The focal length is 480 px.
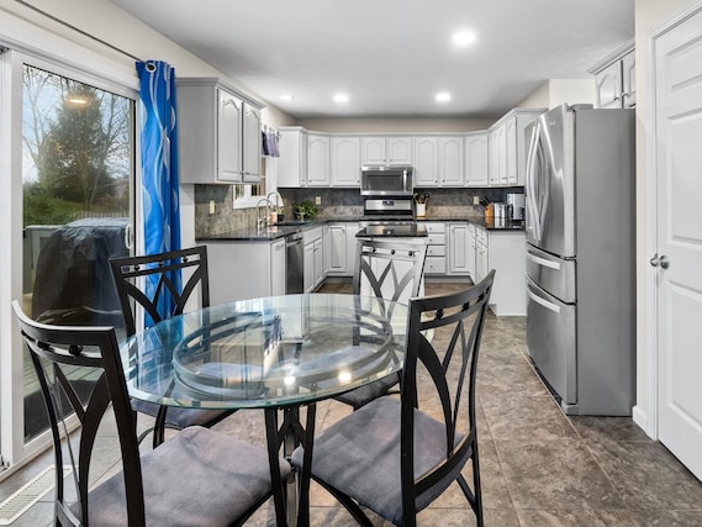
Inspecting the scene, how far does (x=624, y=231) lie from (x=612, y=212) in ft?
0.41

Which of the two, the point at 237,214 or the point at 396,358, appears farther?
the point at 237,214

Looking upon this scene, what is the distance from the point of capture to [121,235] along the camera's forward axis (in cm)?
334

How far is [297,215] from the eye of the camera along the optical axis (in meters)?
7.51

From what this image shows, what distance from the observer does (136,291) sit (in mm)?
2081

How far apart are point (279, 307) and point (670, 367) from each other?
1.89 meters

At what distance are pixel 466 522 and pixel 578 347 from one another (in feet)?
4.41

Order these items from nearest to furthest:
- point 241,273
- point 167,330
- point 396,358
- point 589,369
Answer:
point 396,358
point 167,330
point 589,369
point 241,273

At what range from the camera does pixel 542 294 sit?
10.1 ft

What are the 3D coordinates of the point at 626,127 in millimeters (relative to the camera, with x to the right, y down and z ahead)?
(1524, -752, 2596)

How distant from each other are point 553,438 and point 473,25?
284cm

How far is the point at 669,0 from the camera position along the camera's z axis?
2.22 metres

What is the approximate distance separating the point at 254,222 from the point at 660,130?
441 cm

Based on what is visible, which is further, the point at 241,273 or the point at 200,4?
the point at 241,273

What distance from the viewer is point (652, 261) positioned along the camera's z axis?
91.5 inches

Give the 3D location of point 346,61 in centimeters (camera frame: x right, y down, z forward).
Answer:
(-4, -186, 441)

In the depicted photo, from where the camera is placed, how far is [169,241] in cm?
341

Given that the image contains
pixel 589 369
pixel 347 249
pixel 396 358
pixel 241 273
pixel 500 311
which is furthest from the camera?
pixel 347 249

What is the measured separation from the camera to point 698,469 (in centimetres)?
199

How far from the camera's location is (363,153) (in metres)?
7.26

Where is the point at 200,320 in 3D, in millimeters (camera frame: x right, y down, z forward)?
(-650, 245, 2098)

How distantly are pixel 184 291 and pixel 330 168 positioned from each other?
5.27 meters

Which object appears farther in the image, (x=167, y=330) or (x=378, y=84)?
(x=378, y=84)
